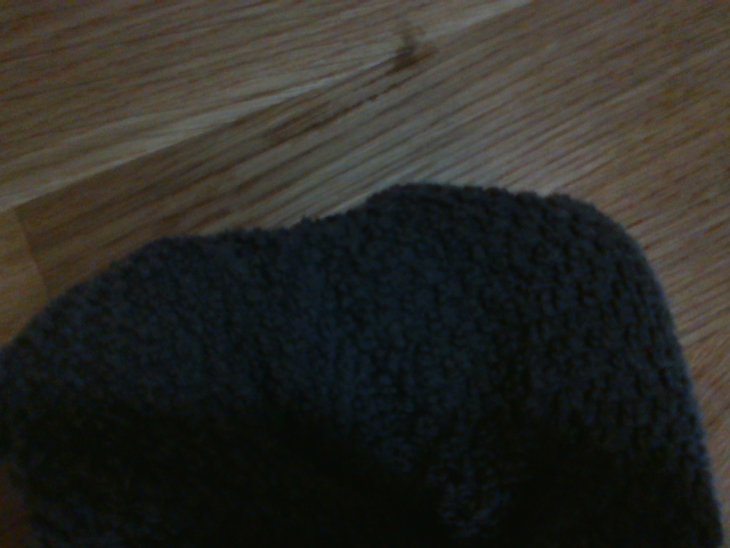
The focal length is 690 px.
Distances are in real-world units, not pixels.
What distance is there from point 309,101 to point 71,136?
0.054 metres

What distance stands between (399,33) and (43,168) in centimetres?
8.9

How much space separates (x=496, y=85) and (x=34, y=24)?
0.358 feet

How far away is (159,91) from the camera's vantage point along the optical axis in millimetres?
161

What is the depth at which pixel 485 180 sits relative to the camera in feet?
0.554

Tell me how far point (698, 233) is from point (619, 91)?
0.041m

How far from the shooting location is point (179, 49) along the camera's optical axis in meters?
0.163

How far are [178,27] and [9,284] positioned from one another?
0.070m

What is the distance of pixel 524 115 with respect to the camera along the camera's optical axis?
0.172 meters

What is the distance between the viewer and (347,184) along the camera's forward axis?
0.164 meters

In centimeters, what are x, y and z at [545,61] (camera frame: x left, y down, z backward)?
(-4.5, -5.2, -17.5)

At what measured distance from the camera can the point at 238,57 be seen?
0.164 meters

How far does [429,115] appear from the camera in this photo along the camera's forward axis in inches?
6.64

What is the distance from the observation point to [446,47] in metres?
0.172

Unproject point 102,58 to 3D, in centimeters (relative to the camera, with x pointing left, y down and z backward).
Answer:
(6.1, -4.8, -16.0)

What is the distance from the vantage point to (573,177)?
17.2 cm

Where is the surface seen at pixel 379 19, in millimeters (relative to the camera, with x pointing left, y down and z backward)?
(-3, -61, -170)

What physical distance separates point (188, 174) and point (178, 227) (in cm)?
1.3
